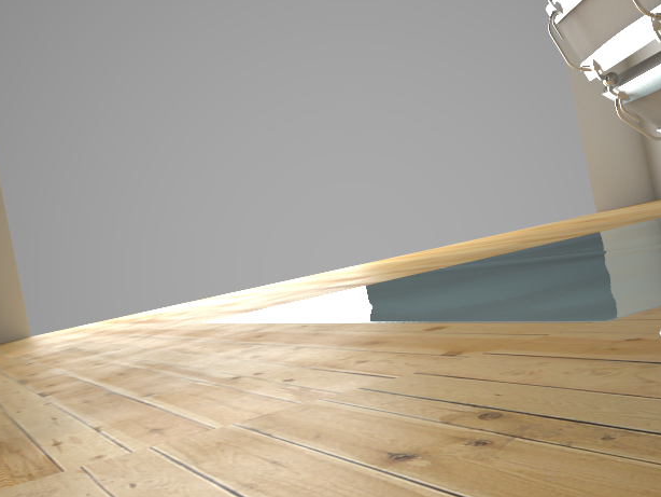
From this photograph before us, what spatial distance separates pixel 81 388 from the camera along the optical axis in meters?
2.23

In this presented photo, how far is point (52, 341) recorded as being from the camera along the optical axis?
4.87m

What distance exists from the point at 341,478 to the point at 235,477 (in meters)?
0.15

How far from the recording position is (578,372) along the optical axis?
1184 mm

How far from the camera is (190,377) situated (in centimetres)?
200

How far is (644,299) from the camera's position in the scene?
1.75m

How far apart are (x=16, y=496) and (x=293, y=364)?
0.77 meters

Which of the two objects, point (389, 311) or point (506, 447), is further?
point (389, 311)

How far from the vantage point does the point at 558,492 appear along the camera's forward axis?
73 centimetres

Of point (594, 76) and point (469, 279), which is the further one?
point (469, 279)

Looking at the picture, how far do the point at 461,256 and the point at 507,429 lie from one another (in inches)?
162

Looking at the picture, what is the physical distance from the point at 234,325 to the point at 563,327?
186cm

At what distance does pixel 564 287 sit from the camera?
227 cm

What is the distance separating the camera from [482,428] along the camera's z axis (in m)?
0.99

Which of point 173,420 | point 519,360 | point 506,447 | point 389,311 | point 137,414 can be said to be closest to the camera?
point 506,447

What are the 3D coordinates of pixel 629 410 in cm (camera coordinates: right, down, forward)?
(29, 16, 94)

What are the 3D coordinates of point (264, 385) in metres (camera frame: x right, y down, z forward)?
(-0.11, 0.24, 1.65)

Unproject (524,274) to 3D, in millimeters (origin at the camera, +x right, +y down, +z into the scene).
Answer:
(596, 79, 2914)

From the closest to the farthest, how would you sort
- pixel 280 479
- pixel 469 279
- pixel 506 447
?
pixel 506 447
pixel 280 479
pixel 469 279

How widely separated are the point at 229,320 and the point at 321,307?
472 mm

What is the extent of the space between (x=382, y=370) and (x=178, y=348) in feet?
4.48

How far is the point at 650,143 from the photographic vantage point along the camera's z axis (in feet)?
26.4

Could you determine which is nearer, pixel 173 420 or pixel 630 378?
pixel 630 378
